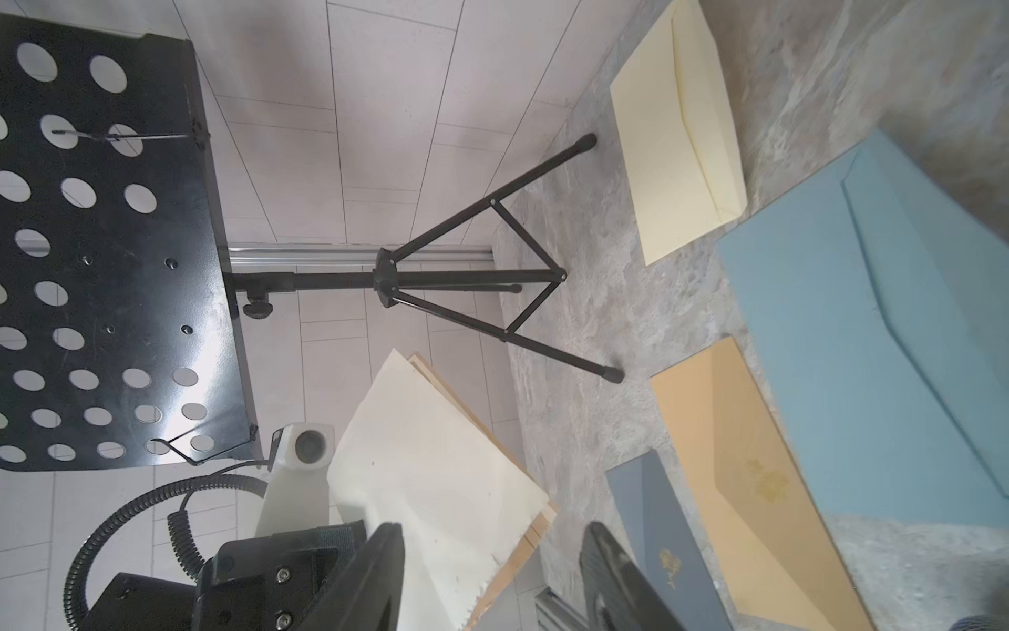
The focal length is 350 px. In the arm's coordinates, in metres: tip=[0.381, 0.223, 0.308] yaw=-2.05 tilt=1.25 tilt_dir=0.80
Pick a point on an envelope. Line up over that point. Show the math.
Envelope: at (749, 474)
Spot straight below the gripper: right of the picture
Offset right in the picture: about -0.121 m
Offset up in the picture: about -0.106 m
Picture right, in the arm's axes = (cos(yaw), sin(yaw)) = (cos(-2.05), sin(-2.05)) = (-0.461, -0.887)
Picture up, in the arm's axes = (-sin(yaw), cos(yaw)) = (0.887, -0.461)
Move = offset right * picture right + offset up * picture up = -0.121 * (-0.461, -0.887) + (-0.106) * (0.887, -0.461) = (-0.038, 0.156) m
Target = tip + move = (0.381, 0.223) + (-0.038, 0.156) = (0.343, 0.379) m
Distance to move = sqrt((-0.038)^2 + 0.156^2) = 0.161 m
Lined up before the move (within 0.02 m)? 0.161 >= 0.02, so no
